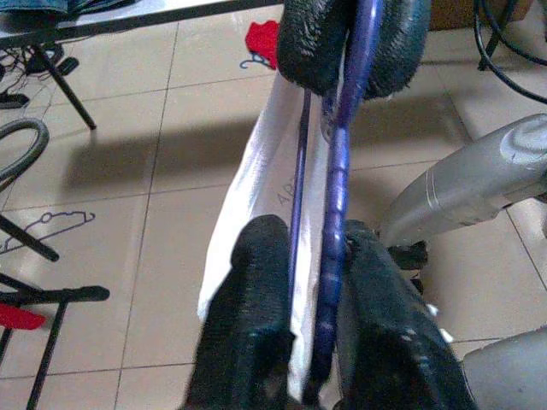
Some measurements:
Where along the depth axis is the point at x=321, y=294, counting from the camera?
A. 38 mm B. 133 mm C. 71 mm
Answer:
C.
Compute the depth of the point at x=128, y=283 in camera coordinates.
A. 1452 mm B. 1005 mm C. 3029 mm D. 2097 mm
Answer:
B.
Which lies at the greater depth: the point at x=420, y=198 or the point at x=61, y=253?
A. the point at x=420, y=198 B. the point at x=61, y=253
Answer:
B.
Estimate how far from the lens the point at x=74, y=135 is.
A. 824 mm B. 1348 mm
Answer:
B.
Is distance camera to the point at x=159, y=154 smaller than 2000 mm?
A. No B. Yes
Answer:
B.
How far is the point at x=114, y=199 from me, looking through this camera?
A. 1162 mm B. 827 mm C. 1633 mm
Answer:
A.
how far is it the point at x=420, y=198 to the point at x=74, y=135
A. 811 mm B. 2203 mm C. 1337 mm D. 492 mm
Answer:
C.
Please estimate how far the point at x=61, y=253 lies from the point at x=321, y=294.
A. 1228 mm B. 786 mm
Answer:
A.
